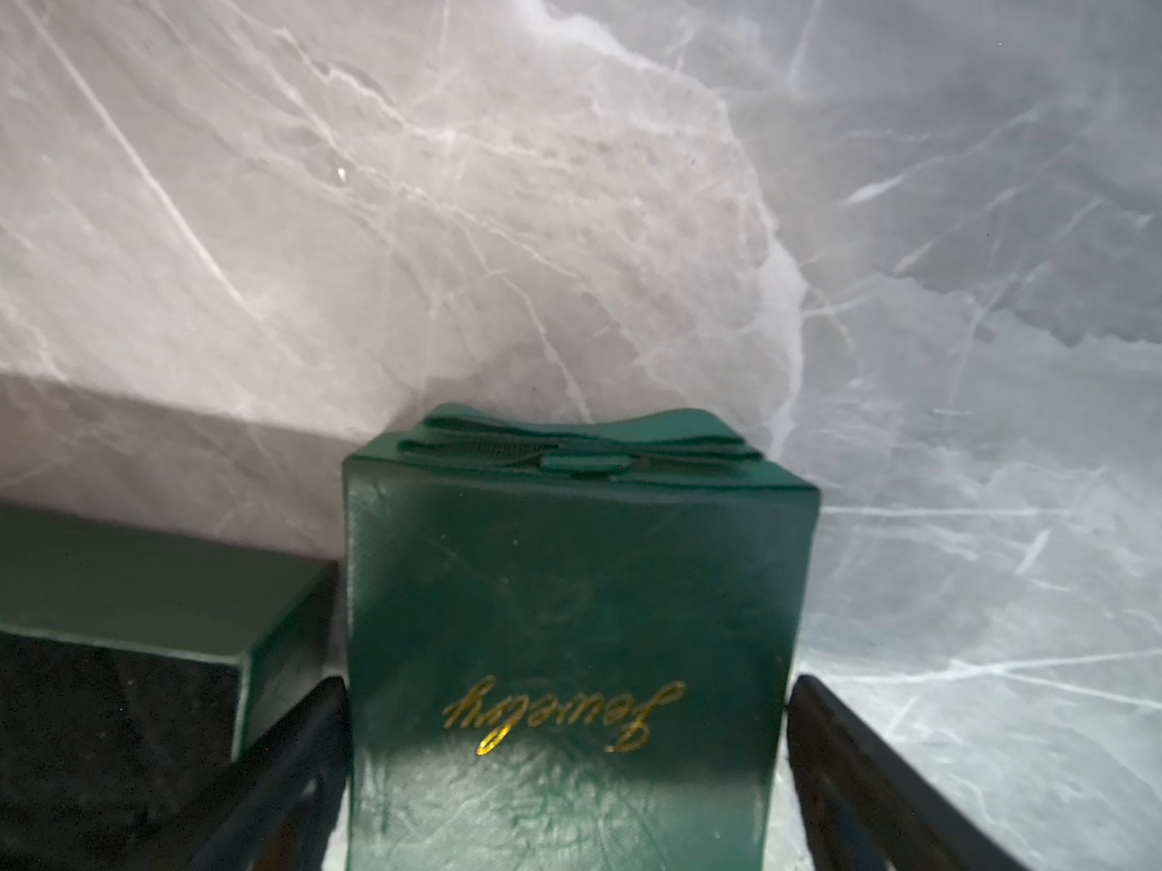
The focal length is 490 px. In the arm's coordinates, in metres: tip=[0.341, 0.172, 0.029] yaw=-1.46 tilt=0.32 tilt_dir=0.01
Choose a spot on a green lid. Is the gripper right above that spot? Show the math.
Green lid: at (574, 604)
Where the gripper would land: (572, 703)
Error right in the picture: about 0.000 m
Error up in the picture: about 0.021 m
Picture right, in the arm's axes = (cos(yaw), sin(yaw)) = (cos(-1.46), sin(-1.46)) = (0.111, -0.994)
Picture up, in the arm's axes = (-sin(yaw), cos(yaw)) = (0.994, 0.111)
Move = error right * picture right + error up * picture up = 0.000 * (0.111, -0.994) + 0.021 * (0.994, 0.111) = (0.021, 0.002) m
Goal = tip + move = (0.341, 0.172) + (0.021, 0.002) = (0.362, 0.174) m
Distance to move = sqrt(0.021^2 + 0.002^2) = 0.021 m
Lined up (within 0.02 m)? 0.021 >= 0.02, so no
